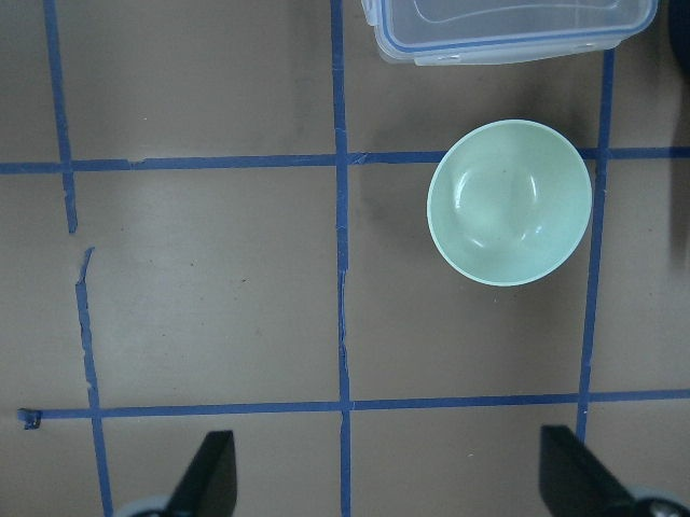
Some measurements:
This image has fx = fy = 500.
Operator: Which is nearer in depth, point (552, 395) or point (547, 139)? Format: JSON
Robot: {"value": "point (547, 139)"}
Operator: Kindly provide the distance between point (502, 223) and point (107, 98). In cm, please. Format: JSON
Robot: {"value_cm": 37.0}
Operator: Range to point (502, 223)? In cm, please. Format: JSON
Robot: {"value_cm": 46.2}
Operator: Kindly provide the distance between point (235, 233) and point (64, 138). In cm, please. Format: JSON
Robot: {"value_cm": 17.1}
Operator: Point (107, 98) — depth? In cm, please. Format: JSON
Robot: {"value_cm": 43.7}
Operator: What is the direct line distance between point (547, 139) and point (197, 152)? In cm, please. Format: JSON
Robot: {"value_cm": 29.8}
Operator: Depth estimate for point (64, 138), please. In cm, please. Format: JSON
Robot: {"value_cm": 44.3}
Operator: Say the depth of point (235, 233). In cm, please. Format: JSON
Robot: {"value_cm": 46.3}
